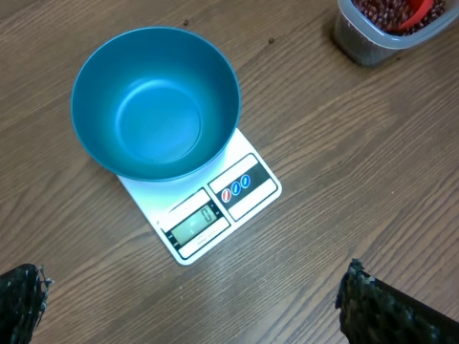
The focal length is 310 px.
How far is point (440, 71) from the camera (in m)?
0.43
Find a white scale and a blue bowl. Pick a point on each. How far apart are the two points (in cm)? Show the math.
White scale: pixel (196, 206), depth ≈ 36.0 cm
Blue bowl: pixel (156, 92), depth ≈ 37.4 cm
Difference across the image ≈ 14.5 cm
Depth difference = 37.4 - 36.0 = 1.4 cm
Distance = √(difference across the image² + depth difference²) = √(14.5² + 1.4²) = 14.6 cm
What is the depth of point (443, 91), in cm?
42.6
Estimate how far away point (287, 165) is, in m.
0.40
